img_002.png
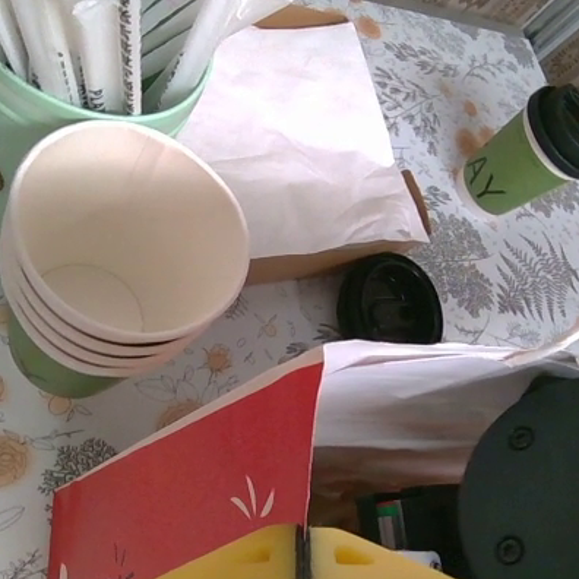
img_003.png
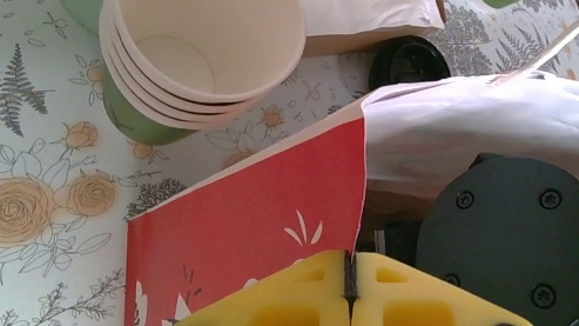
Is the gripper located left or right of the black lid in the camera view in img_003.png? Left
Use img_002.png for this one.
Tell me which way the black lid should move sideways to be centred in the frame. Left
